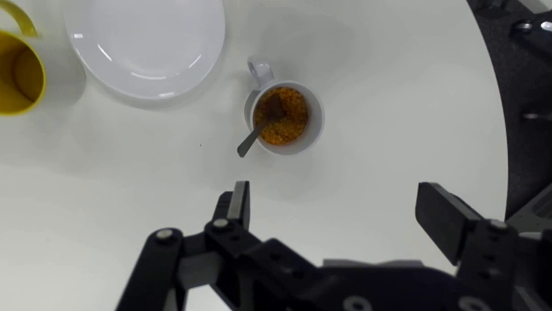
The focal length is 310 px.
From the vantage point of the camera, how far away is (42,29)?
1.222 ft

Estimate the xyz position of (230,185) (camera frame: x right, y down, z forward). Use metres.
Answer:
(-0.068, 0.045, 0.460)

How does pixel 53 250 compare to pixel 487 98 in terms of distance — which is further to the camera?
pixel 487 98

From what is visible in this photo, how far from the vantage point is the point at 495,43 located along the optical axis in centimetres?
130.2

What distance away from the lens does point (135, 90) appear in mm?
397

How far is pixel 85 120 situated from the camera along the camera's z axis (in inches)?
15.95

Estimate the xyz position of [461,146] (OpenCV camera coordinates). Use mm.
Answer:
(310, -15, 518)

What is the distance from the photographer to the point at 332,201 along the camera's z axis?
49.9cm

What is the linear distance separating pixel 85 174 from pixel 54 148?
50 millimetres

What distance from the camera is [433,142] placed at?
507mm

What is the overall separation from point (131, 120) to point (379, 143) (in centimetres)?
37.0

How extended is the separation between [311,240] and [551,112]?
1.439 meters

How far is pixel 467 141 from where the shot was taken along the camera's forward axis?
51.9 cm

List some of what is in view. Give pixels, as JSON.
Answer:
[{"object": "spoon", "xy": [253, 139]}]

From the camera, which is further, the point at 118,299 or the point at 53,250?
the point at 118,299

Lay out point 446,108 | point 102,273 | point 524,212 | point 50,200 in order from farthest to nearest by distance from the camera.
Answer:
point 524,212
point 446,108
point 102,273
point 50,200

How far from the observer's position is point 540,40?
1.277 m

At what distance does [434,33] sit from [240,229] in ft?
1.582
